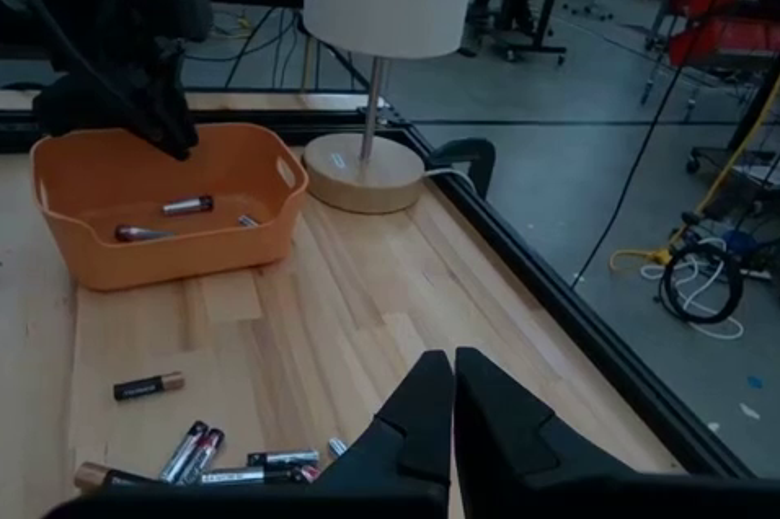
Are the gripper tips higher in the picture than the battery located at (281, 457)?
Yes.
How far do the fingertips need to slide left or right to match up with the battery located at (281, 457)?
Left 3.0 inches.
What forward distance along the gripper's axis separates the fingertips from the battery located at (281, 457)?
Approximately 6.6 inches.
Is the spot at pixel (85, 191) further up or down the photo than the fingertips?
Up.
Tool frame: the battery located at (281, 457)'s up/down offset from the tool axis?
Down 6.3 inches.
